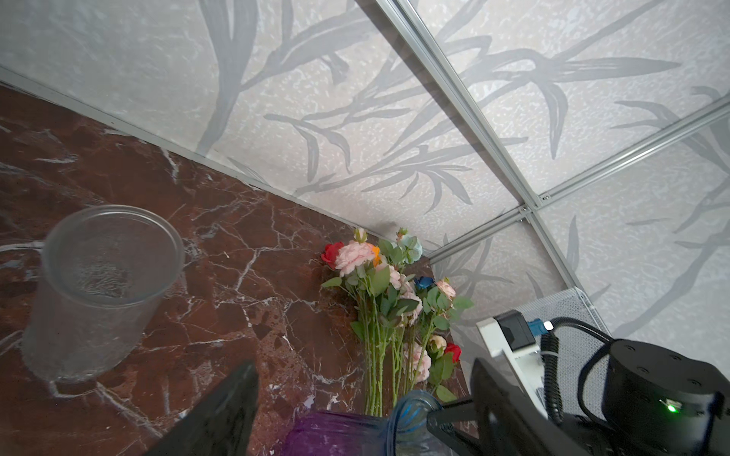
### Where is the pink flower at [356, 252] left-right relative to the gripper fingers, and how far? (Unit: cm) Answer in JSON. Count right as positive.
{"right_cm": -1.0}

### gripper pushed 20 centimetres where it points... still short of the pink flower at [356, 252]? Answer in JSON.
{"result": true}

